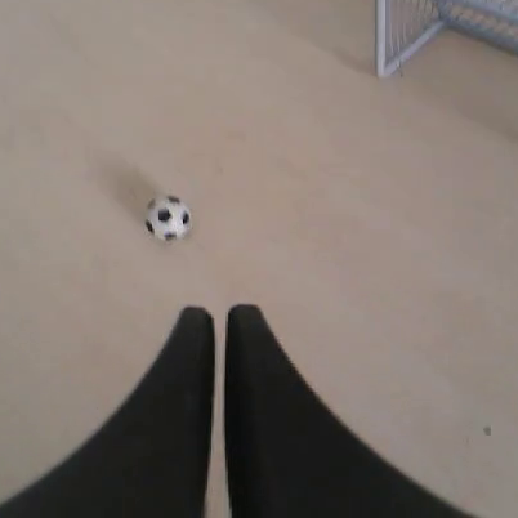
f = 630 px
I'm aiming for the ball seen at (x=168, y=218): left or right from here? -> left
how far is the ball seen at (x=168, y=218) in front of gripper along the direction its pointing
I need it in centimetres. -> 35.6 centimetres
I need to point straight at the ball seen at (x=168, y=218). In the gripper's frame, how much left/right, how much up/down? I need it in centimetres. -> left 3.9 centimetres, down 12.7 centimetres
